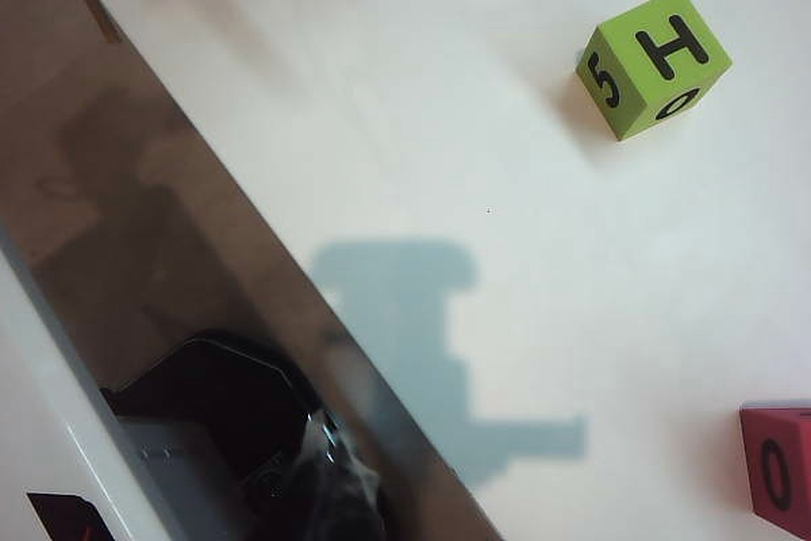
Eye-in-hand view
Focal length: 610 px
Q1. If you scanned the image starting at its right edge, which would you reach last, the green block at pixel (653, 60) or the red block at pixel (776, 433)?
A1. the green block

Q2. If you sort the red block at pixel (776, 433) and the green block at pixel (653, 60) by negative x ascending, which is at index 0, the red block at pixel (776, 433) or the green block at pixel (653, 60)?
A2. the red block

